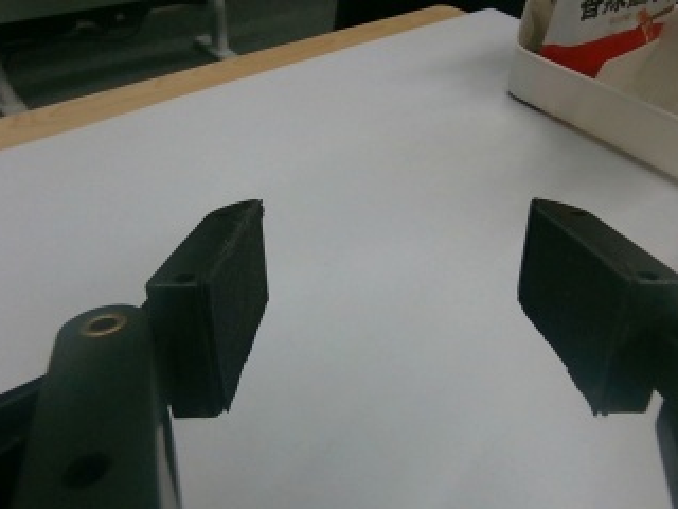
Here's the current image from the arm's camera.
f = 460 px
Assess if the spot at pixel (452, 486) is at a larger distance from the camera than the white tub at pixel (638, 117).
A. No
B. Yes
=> A
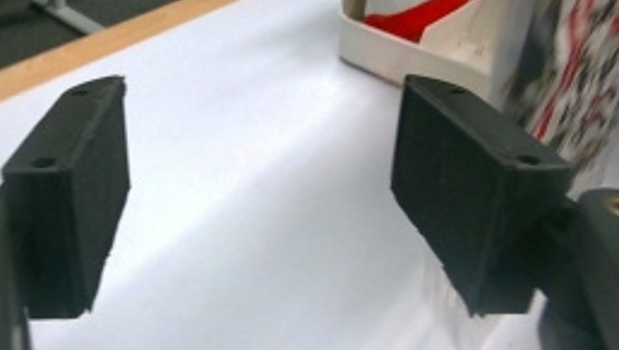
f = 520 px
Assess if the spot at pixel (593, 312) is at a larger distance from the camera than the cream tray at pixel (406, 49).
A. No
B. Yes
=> A
